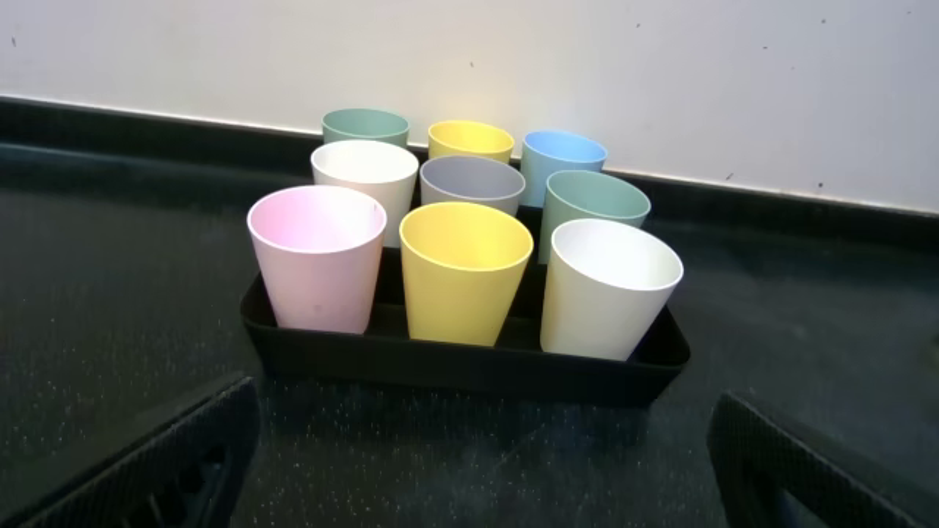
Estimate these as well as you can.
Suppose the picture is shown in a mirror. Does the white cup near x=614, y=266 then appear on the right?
No
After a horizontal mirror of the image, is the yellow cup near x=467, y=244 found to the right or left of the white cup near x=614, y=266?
Right
